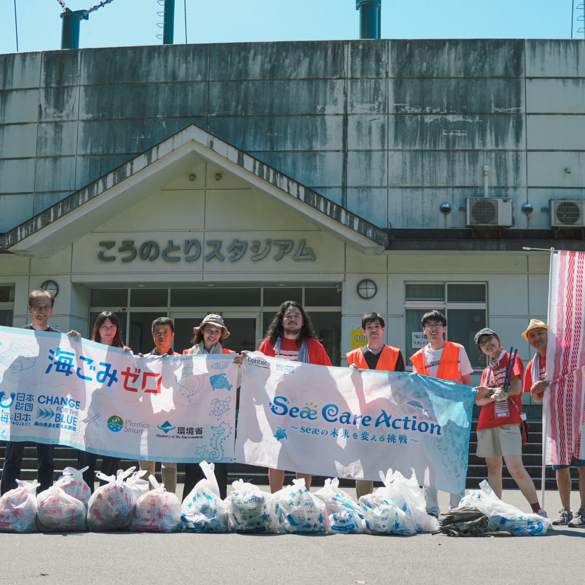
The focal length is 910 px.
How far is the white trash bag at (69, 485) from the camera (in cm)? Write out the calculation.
Edges: (52, 485), (88, 485)
Physical size ≈ 26.2 cm
Size in the image = 88 − 52 = 36 px
Distance from the camera = focal length × physical size ÷ size in the image = 910 × 26.2 ÷ 36 = 662.3 cm
